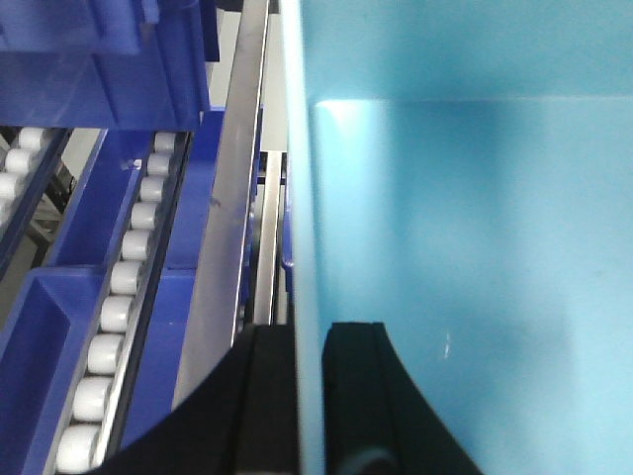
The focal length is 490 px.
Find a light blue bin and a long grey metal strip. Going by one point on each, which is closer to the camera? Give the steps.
Light blue bin: at (462, 129), depth ≈ 21.7 cm
Long grey metal strip: at (214, 309), depth ≈ 38.4 cm
Compare the depths: 21.7 < 38.4
Answer: light blue bin
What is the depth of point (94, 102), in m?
0.503
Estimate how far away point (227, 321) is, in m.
0.379
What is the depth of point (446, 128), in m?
0.218
